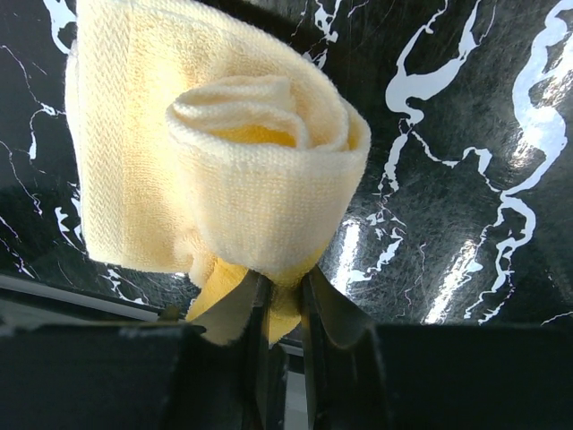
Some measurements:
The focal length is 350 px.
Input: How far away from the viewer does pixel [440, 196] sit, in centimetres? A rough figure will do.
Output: 14 centimetres.
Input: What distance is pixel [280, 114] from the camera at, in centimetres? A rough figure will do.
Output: 11 centimetres.
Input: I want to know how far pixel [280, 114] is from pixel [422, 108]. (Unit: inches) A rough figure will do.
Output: 2 inches.
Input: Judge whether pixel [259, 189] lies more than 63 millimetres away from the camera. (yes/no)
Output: Yes.
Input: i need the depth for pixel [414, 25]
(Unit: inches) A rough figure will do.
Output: 4 inches.
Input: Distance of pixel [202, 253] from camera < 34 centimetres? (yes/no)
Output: Yes.
